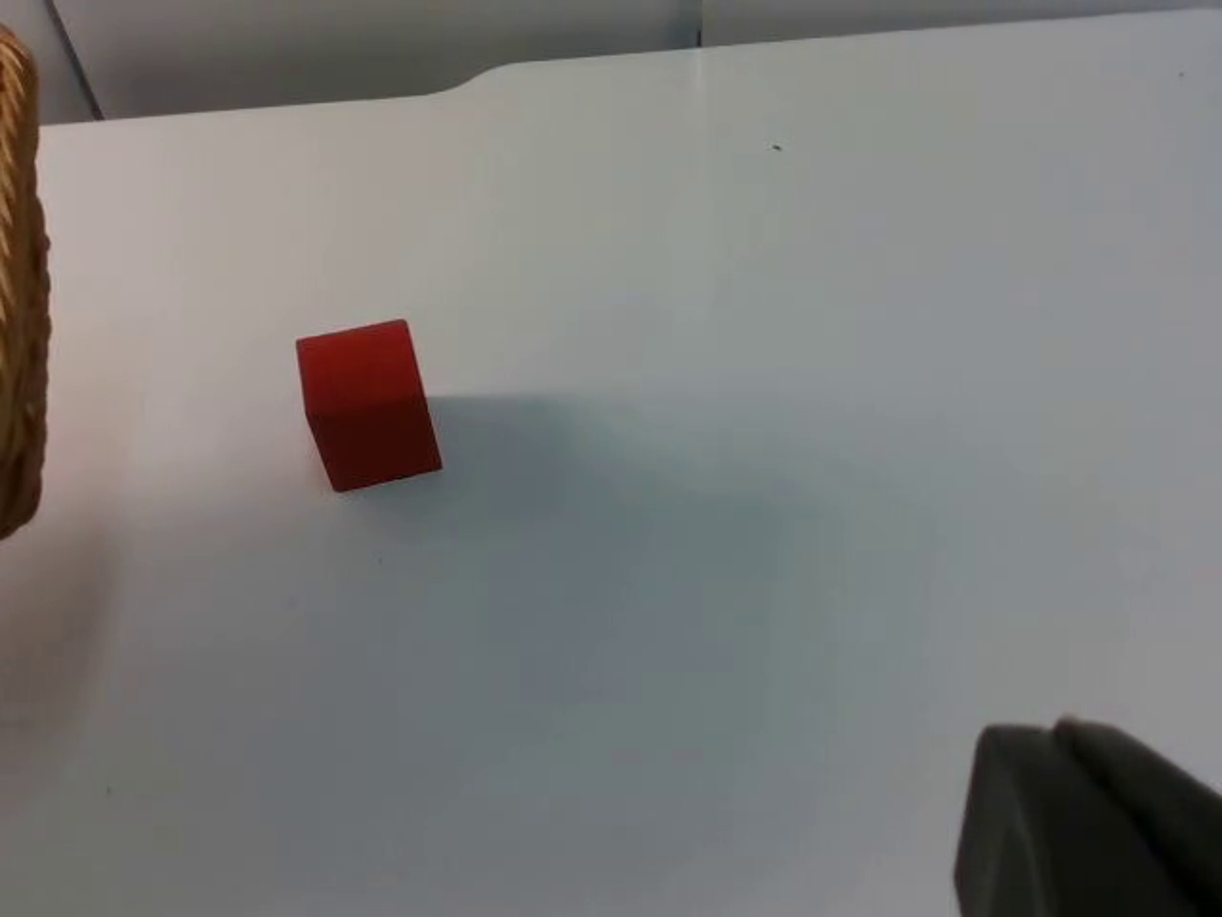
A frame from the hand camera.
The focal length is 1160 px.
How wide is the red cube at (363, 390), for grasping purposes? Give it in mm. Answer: Around 47 millimeters, I'd say.
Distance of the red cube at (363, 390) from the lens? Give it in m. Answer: About 0.483 meters.
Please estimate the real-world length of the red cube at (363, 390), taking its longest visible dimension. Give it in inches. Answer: Roughly 2.6 inches at its longest.
